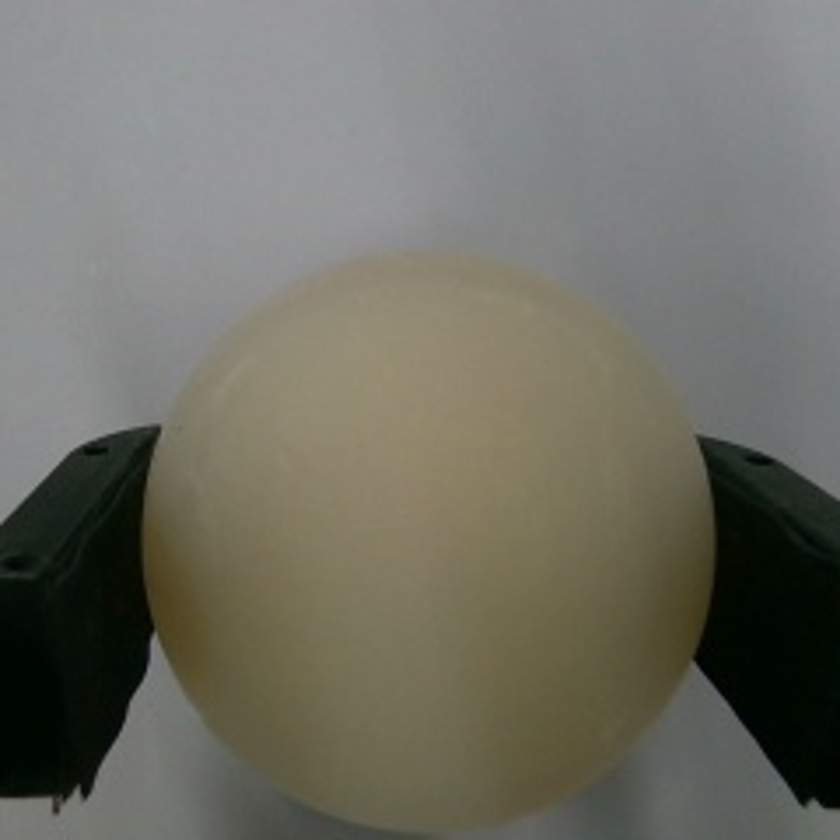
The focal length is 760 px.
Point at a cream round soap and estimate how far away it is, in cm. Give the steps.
Position in the image: (428, 540)
Opposite edges: (145, 544), (712, 544)
Size in the image = 712 - 145 = 567 px
Actual size ~ 5.9 cm
Distance from the camera = focal length * actual size / size in the image = 760 * 5.9 / 567 = 7.9 cm
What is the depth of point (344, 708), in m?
0.07
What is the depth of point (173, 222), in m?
0.12
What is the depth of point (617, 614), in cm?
7.5
